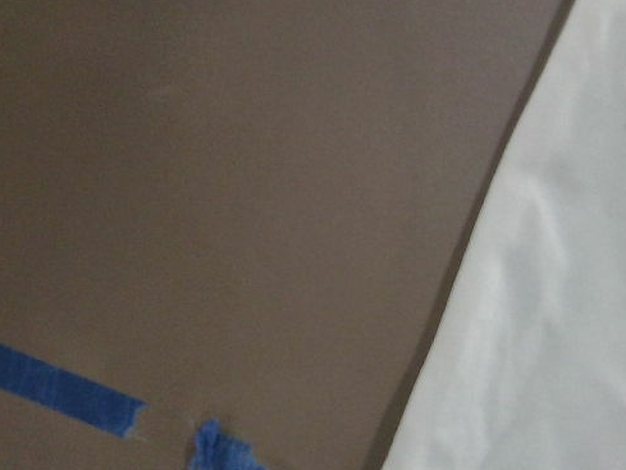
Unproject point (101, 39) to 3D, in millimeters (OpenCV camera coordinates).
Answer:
(-53, -49, 151)

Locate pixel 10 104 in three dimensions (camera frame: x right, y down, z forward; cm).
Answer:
(-7.6, -3.3, 14.9)

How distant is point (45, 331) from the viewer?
0.148m

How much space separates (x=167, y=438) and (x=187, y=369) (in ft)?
0.059

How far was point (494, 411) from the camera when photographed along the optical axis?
152 millimetres

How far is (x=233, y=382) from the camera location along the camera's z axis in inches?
5.89

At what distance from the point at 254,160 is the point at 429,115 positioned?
46mm

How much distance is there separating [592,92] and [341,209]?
0.072 meters

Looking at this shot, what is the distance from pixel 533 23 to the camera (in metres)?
0.155

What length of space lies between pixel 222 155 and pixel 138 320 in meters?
0.046

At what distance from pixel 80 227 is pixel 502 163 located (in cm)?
10.8

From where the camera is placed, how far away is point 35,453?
0.483 feet

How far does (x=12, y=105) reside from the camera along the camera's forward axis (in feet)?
0.490

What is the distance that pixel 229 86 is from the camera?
0.497ft

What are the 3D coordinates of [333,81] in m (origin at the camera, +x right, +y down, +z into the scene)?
(0.005, -0.039, 0.153)

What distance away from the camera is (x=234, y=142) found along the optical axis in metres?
0.151

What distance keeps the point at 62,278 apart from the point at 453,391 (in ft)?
0.337

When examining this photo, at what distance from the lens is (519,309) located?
15.2 centimetres
